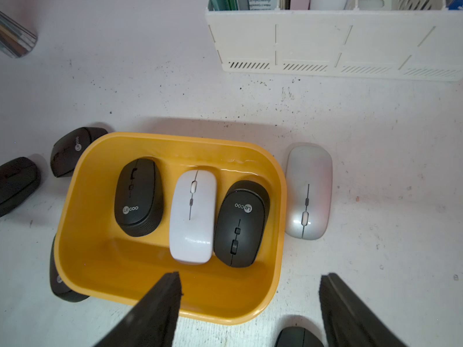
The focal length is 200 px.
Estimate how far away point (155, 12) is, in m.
0.349
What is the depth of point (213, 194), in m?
0.246
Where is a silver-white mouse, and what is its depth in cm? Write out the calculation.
Pixel: (310, 163)
Opposite edges: (308, 239), (309, 145)
Size in the image = √((309 − 308)² + (239 − 145)²) = 94 px
Real size ≈ 11.1 cm
Depth = focal length × real size / size in the image = 200 × 11.1 / 94 = 23.6 cm
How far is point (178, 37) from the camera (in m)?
0.333
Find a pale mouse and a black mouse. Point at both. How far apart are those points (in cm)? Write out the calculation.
Pale mouse: pixel (194, 199), depth ≈ 24.3 cm
Black mouse: pixel (244, 207), depth ≈ 23.2 cm
Difference in the image plane ≈ 6.3 cm
Depth difference = 24.3 − 23.2 = 1.1 cm
Distance = √(difference in the image plane² + depth difference²) = √(6.3² + 1.1²) = 6.4 cm
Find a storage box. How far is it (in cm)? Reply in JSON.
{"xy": [111, 265], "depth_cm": 24.5}
